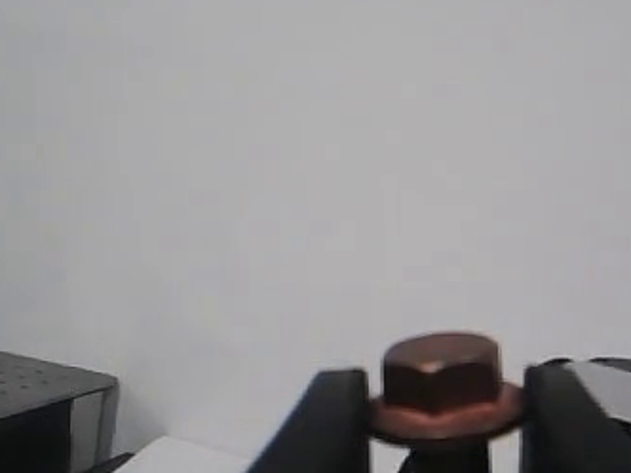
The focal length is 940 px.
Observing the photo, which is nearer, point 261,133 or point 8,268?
point 261,133

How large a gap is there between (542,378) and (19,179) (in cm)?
94.1

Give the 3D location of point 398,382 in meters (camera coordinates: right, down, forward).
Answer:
(0.010, 0.018, 0.114)

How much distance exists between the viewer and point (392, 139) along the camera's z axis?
0.832m

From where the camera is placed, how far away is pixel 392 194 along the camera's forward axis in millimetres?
836

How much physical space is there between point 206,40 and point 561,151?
352 millimetres

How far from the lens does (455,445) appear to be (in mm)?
110

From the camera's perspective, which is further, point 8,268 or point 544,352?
point 8,268

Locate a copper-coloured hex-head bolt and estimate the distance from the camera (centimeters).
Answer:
(441,382), 11.2 centimeters

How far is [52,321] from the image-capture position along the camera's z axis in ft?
3.239

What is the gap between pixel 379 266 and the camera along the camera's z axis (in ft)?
2.772

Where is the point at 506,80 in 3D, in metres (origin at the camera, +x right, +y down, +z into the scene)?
(0.164, -0.134, 0.789)

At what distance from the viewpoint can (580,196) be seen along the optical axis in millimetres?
771

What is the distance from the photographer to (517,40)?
30.81 inches

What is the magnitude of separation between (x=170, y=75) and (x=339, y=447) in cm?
84.8

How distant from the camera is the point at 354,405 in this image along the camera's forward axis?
105mm

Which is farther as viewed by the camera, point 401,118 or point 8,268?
point 8,268

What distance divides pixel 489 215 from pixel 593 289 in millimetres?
109
